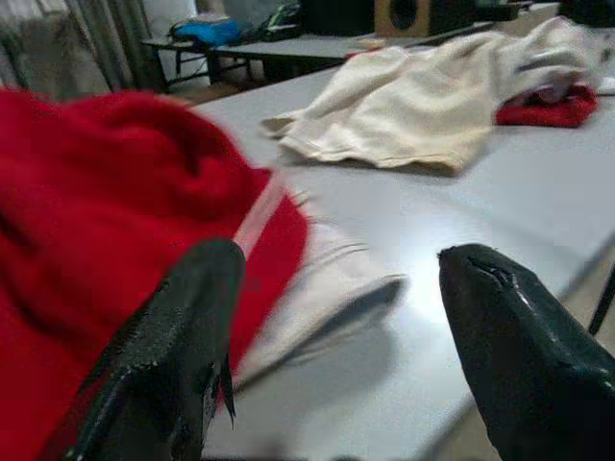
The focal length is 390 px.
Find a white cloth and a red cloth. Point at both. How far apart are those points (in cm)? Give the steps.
White cloth: pixel (398, 108), depth ≈ 46.6 cm
Red cloth: pixel (569, 112), depth ≈ 47.3 cm
Difference in the image plane ≈ 21.4 cm
Depth difference = 47.3 − 46.6 = 0.7 cm
Total distance = √(difference in the image plane² + depth difference²) = √(21.4² + 0.7²) = 21.4 cm
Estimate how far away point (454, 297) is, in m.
0.09
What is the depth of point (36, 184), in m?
0.18
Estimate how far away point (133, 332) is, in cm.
6.3
